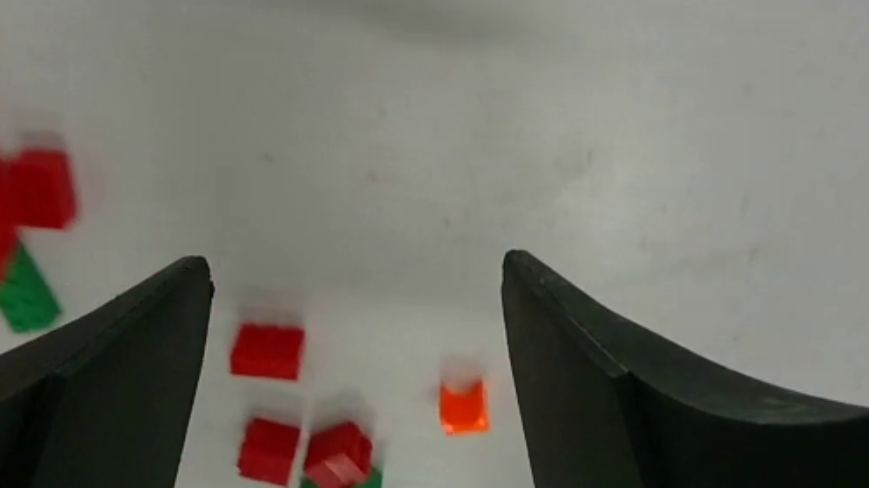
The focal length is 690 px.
Pushing the green lego at pixel (23,299) from its right side in the image, would it travel toward the middle or the edge of the photo? -> the edge
Would shoving the green lego at pixel (23,299) leftward bring it closer to the middle of the picture? -> no
